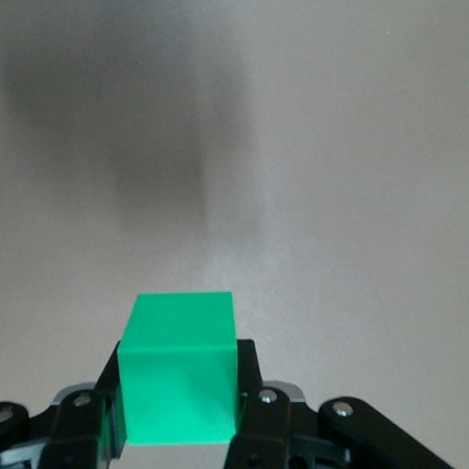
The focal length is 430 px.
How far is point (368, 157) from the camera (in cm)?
26.1
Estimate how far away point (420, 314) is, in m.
0.273
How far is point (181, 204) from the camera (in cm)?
26.1
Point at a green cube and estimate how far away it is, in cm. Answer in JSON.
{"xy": [180, 367], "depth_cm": 12.5}
